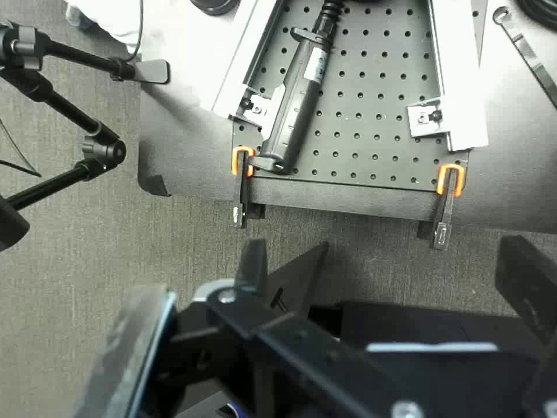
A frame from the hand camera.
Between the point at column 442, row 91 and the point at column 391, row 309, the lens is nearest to the point at column 442, row 91.
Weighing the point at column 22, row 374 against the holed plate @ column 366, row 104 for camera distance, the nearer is the holed plate @ column 366, row 104.
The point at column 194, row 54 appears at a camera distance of 577 mm.
